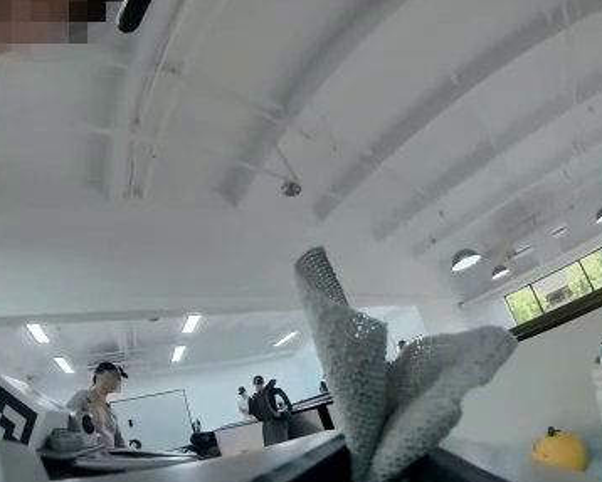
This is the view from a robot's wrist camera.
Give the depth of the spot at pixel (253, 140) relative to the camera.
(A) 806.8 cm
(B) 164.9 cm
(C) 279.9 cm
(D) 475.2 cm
C
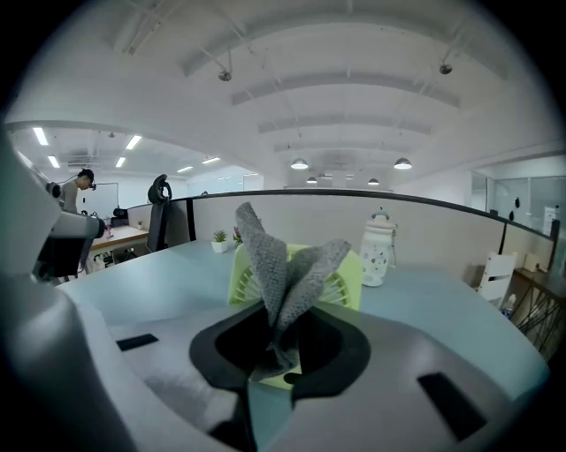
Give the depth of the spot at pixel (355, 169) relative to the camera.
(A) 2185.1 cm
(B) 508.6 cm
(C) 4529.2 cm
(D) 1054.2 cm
B
